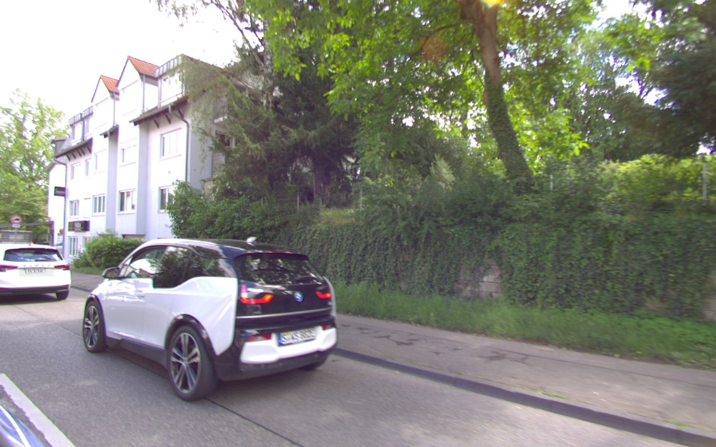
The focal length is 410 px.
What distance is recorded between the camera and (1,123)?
160 feet

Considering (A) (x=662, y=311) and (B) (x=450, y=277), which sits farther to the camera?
(B) (x=450, y=277)

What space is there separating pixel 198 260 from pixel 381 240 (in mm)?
11632

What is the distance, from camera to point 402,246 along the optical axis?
1014 centimetres

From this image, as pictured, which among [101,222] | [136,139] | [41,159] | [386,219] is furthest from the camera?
[41,159]

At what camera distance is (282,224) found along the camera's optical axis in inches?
506

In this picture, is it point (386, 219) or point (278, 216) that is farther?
point (278, 216)

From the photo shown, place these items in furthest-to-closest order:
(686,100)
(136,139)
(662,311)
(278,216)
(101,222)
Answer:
(101,222) > (136,139) > (278,216) > (686,100) > (662,311)

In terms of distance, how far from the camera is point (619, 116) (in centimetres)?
925

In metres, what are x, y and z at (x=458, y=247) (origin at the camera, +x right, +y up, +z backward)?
(2.25, -0.53, -9.26)

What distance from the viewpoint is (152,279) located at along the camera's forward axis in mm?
13842

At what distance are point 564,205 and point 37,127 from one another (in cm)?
6356

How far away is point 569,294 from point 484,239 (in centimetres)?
194

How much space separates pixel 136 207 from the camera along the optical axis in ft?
68.5

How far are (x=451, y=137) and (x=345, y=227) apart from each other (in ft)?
33.8

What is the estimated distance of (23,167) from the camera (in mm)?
50666

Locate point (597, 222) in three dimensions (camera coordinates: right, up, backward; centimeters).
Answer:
(441, 2, -771)

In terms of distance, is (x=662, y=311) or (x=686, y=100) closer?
(x=662, y=311)

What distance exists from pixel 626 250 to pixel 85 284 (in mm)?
14746

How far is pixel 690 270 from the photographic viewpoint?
6.89 m

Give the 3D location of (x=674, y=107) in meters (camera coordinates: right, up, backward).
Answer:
(5.85, 2.09, -7.82)

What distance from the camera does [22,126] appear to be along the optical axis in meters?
50.4

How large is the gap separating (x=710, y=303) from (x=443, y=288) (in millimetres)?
4538
